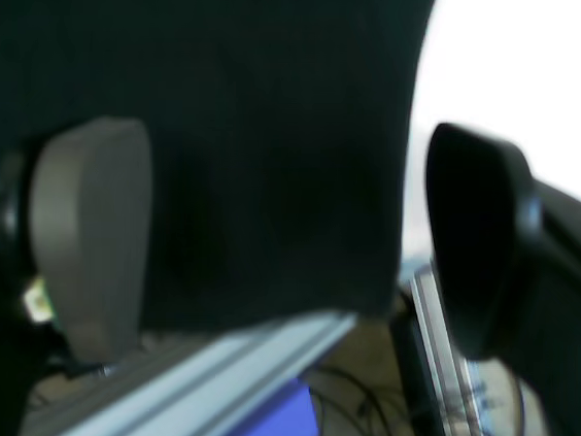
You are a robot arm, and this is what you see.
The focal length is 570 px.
d(the aluminium rail at (158,425), the point at (391,344)) - 0.686 metres
the aluminium rail at (158,425) z-depth - 0.319 metres
the point at (241,72) to the point at (188,427) straight line - 0.226 metres
distance camera to the point at (201,69) - 0.210 metres
